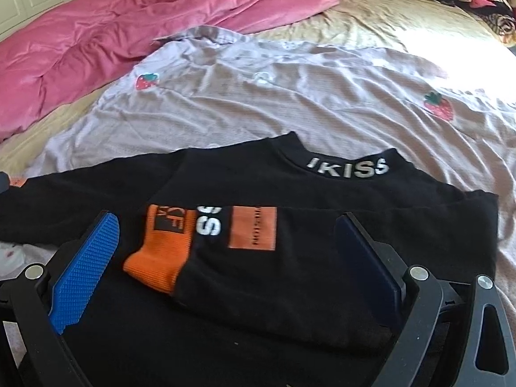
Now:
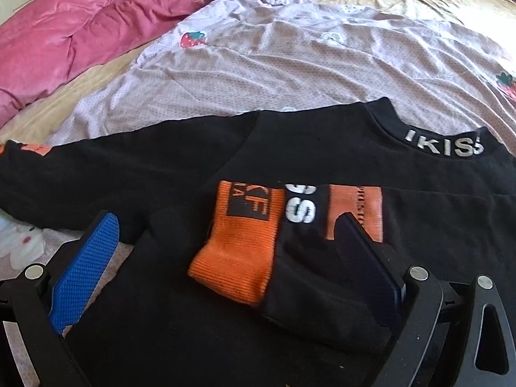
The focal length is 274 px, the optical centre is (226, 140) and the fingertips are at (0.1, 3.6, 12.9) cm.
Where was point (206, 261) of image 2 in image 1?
[136, 261]
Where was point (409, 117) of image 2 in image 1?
[318, 145]
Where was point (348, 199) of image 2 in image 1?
[247, 216]
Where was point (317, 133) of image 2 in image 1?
[230, 165]
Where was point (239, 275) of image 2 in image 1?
[158, 271]
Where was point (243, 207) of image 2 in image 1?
[164, 223]
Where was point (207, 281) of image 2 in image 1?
[136, 275]
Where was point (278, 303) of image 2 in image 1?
[185, 291]
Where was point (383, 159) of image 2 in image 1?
[283, 184]
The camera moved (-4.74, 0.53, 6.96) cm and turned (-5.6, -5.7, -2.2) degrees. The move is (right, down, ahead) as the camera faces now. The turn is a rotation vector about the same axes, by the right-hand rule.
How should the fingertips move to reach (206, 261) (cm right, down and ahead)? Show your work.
Match in image 1: (136, 261)
Lens distortion: too large to triangulate
Estimated depth ≈ 15.6 cm
Right of the camera ≈ -1.2 cm
Down from the camera ≈ 7.4 cm
Offset = (right, down, depth) - fingertips = (-1.2, 7.4, 15.6) - (0.1, 3.6, 12.9) = (-1.3, 3.8, 2.7) cm
Would closing now pinch that exact spot? no
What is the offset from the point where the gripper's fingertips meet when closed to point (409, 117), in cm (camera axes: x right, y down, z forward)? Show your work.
Match in image 1: (318, 145)
Lens distortion: too large to triangulate
Estimated depth ≈ 24.5 cm
Right of the camera ≈ 19.5 cm
Down from the camera ≈ -2.5 cm
Offset = (right, down, depth) - fingertips = (19.5, -2.5, 24.5) - (0.1, 3.6, 12.9) = (19.4, -6.1, 11.6) cm
Would closing now pinch that exact spot? no
